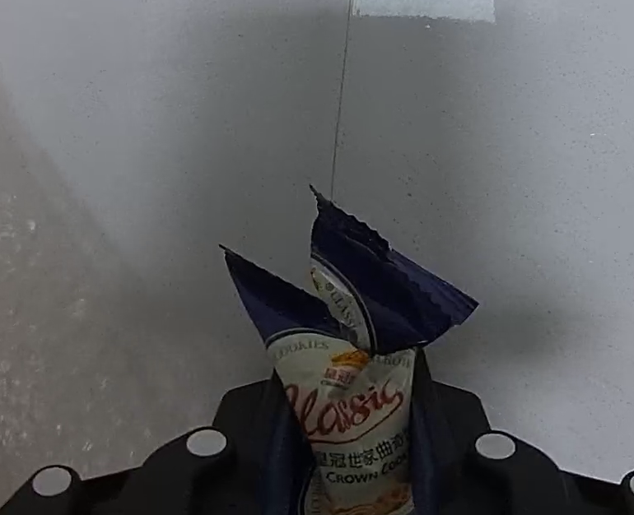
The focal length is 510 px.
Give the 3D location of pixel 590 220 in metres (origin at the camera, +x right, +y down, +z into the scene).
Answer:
(0.082, -0.010, 0.136)

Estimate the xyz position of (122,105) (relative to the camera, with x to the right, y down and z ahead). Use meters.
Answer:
(-0.069, -0.052, 0.164)

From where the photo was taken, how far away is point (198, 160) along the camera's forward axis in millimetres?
156

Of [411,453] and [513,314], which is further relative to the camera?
[513,314]

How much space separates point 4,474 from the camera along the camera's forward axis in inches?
5.96

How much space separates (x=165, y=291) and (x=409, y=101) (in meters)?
0.095

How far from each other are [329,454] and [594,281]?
95mm

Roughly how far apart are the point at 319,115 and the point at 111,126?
7.4 centimetres

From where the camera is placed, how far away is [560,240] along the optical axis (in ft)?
0.448

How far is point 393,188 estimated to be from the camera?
14.6cm

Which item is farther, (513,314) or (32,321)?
(32,321)

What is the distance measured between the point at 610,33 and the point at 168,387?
18.9 centimetres

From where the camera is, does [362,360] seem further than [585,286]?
No

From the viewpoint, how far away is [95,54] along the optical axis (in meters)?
0.170

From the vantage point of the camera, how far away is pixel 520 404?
0.132 m

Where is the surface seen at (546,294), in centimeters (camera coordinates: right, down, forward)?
(6.6, 1.1, 13.5)

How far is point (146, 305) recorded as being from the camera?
0.152 meters

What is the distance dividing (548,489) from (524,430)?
0.248 feet

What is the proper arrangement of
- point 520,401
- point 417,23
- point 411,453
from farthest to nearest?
1. point 417,23
2. point 520,401
3. point 411,453

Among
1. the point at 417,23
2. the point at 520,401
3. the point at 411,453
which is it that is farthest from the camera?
the point at 417,23

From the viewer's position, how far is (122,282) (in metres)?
0.154

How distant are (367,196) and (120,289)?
8.3 cm

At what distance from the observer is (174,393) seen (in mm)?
147
